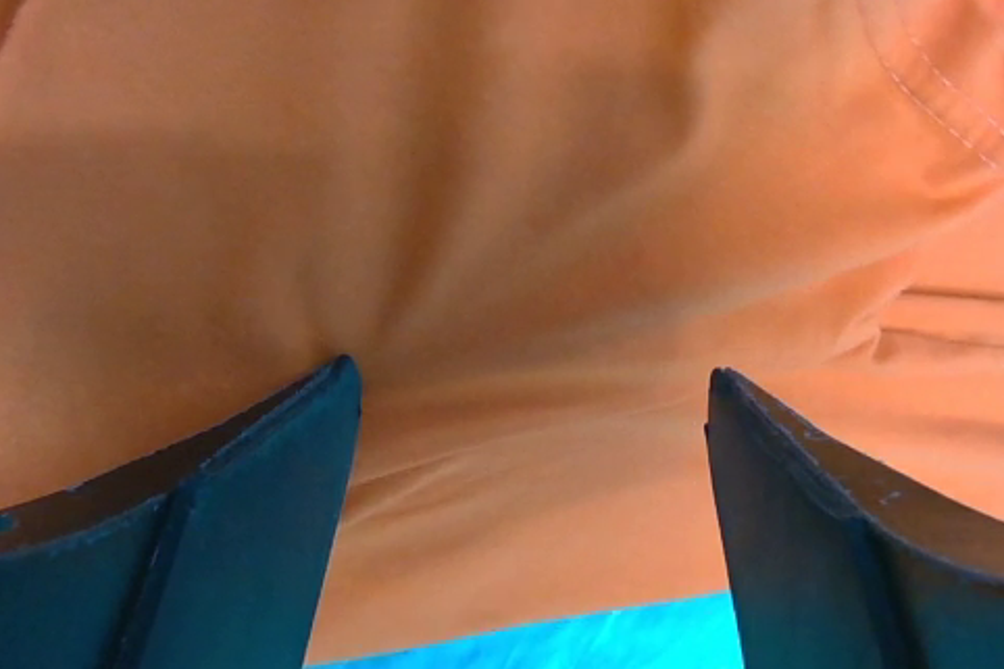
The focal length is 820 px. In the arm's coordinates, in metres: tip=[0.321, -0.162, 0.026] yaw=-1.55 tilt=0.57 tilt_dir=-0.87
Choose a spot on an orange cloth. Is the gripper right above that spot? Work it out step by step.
Orange cloth: pixel (559, 98)
Spot straight below the gripper: (506, 355)
Gap right in the image ~ 0.011 m
Gap up in the image ~ 0.049 m
Image right, in the arm's axes = (cos(yaw), sin(yaw)) = (cos(-1.55), sin(-1.55)) = (0.021, -1.000)
Image up, in the arm's axes = (-sin(yaw), cos(yaw)) = (1.000, 0.021)
Move = gap right * image right + gap up * image up = 0.011 * (0.021, -1.000) + 0.049 * (1.000, 0.021) = (0.049, -0.010) m
Goal = tip + move = (0.321, -0.162) + (0.049, -0.010) = (0.370, -0.172) m
Length of the move = sqrt(0.049**2 + (-0.010)**2) = 0.050 m
Lined up (within 0.02 m)? 0.050 >= 0.02, so no
